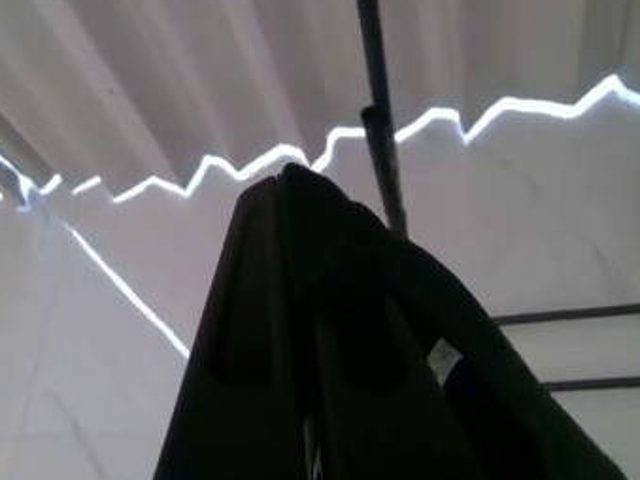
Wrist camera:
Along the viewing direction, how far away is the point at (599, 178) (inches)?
I'd estimate 56.5 in.
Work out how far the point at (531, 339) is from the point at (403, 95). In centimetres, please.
About 65.7 cm, straight-line.
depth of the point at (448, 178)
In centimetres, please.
It's about 150.9 cm away.
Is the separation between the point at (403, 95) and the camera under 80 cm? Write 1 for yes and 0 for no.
0
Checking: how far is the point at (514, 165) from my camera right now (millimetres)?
I'd estimate 1496 mm.
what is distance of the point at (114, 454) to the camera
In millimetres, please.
Estimated at 1296 mm.
